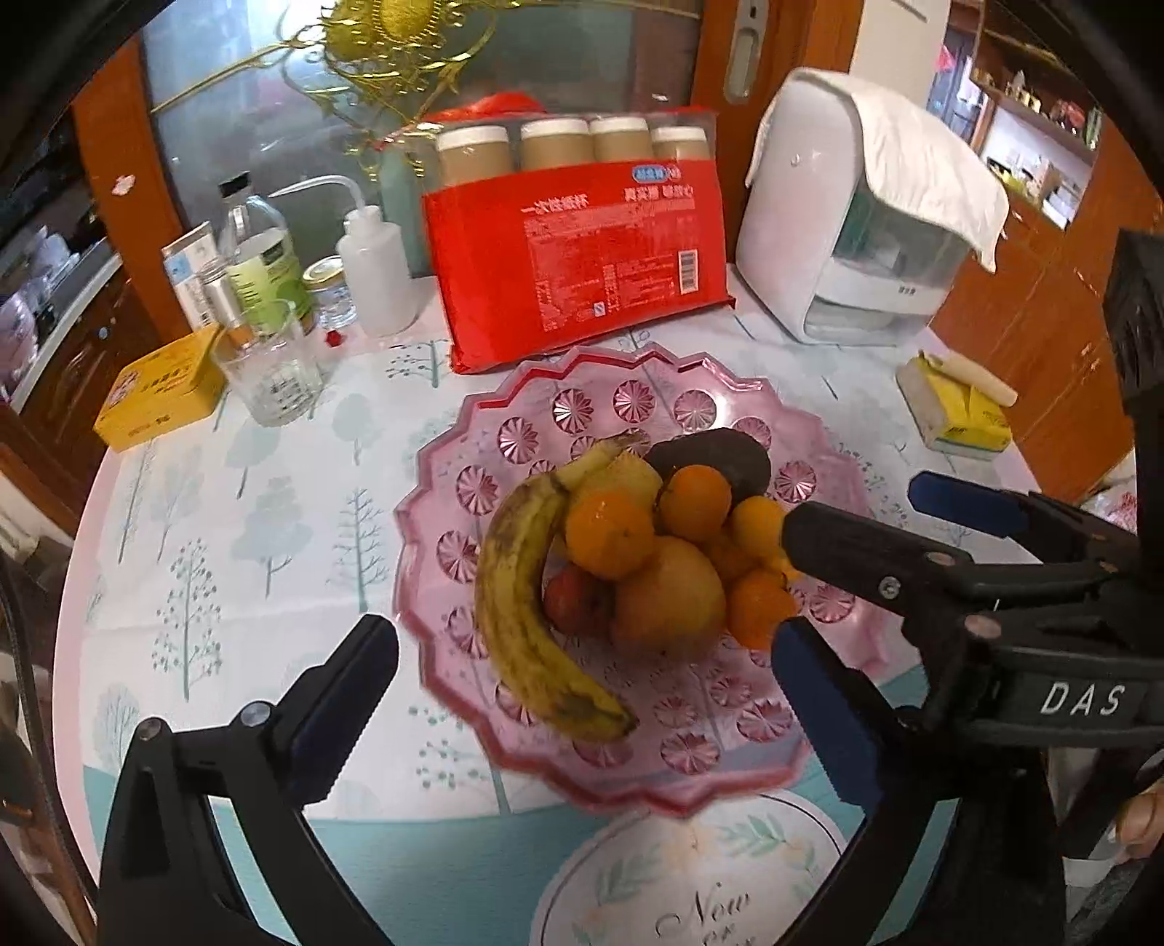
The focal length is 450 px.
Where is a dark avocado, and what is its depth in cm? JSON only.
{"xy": [717, 455], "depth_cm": 25.1}
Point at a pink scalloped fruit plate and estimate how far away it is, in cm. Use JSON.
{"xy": [510, 408], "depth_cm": 27.1}
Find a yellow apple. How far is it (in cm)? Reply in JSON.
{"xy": [670, 601], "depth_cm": 20.2}
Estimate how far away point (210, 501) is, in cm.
28.3
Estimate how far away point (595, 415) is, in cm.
29.8
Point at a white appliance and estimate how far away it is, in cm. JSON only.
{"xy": [859, 219], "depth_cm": 28.1}
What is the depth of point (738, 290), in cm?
46.8
